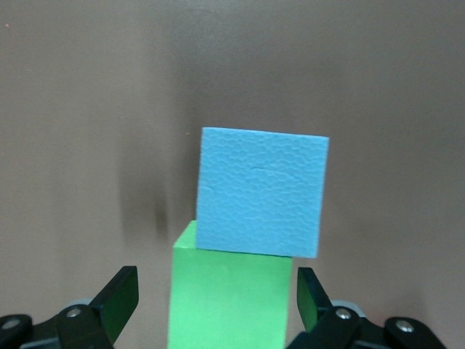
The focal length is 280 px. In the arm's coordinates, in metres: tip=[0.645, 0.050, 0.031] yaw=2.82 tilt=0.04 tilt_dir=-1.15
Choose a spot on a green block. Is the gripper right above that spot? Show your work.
Green block: at (228, 303)
Spot straight below the gripper: (217, 284)
Gap right in the image ≈ 0.008 m
Gap up in the image ≈ -0.001 m
Image right, in the arm's axes = (cos(yaw), sin(yaw)) = (cos(2.82), sin(2.82)) = (-0.949, 0.316)
Image up, in the arm's axes = (-sin(yaw), cos(yaw)) = (-0.316, -0.949)
Move = gap right * image right + gap up * image up = 0.008 * (-0.949, 0.316) + (-0.001) * (-0.316, -0.949) = (-0.007, 0.003) m
Target = tip + move = (0.645, 0.050) + (-0.007, 0.003) = (0.638, 0.053) m
Length of the move = sqrt((-0.007)^2 + 0.003^2) = 0.008 m
Lined up (within 0.02 m)? 0.008 < 0.02, so yes
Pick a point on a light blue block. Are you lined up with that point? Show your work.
Light blue block: at (262, 178)
Spot straight below the gripper: (217, 284)
Gap right in the image ≈ 0.026 m
Gap up in the image ≈ 0.062 m
Image right, in the arm's axes = (cos(yaw), sin(yaw)) = (cos(2.82), sin(2.82)) = (-0.949, 0.316)
Image up, in the arm's axes = (-sin(yaw), cos(yaw)) = (-0.316, -0.949)
Move = gap right * image right + gap up * image up = 0.026 * (-0.949, 0.316) + 0.062 * (-0.316, -0.949) = (-0.044, -0.051) m
Target = tip + move = (0.645, 0.050) + (-0.044, -0.051) = (0.601, -0.001) m
Length of the move = sqrt((-0.044)^2 + (-0.051)^2) = 0.067 m
Lined up (within 0.02 m)? 0.067 >= 0.02, so no
